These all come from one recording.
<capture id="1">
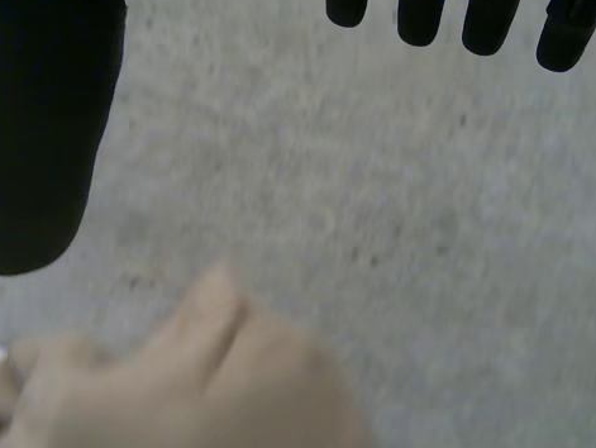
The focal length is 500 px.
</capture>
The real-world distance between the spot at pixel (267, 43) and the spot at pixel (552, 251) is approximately 0.382 m.
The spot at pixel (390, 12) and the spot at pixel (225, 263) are 0.322 m apart.
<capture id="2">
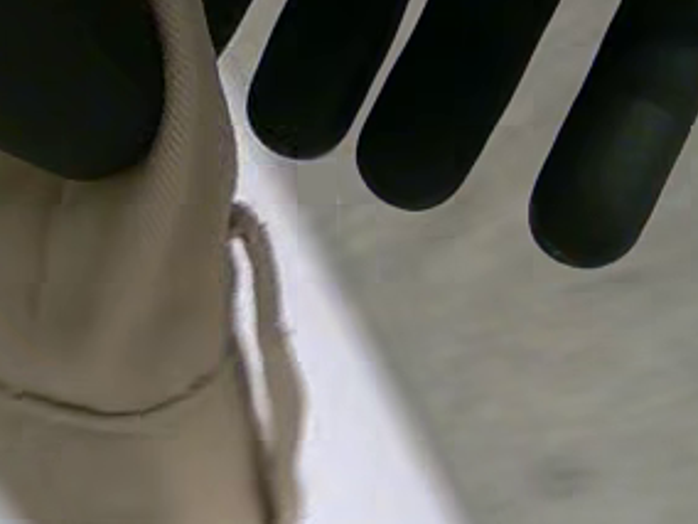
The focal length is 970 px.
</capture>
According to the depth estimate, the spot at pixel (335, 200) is 0.670 m from the camera.
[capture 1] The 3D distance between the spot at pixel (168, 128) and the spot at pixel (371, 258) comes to 0.253 m.
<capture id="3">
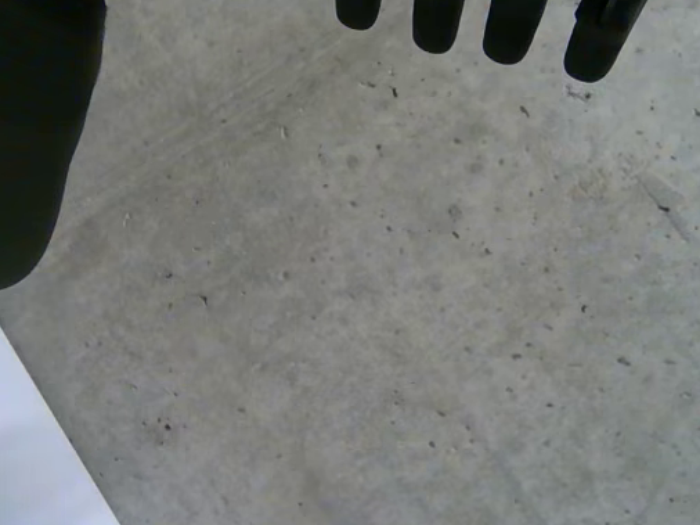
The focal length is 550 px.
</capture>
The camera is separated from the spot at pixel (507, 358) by 0.494 m.
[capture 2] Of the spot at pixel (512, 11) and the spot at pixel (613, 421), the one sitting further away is the spot at pixel (613, 421).
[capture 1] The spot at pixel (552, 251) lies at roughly 0.532 m from the camera.
